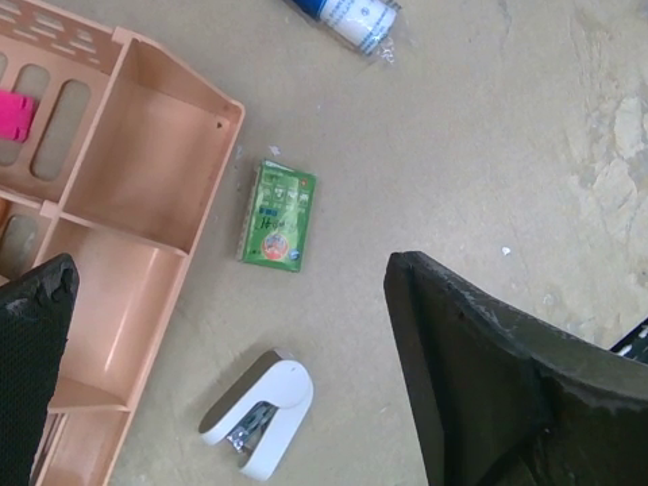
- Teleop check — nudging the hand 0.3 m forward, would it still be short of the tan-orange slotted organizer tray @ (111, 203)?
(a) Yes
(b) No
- (b) No
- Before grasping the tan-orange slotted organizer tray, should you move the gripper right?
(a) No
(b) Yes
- (a) No
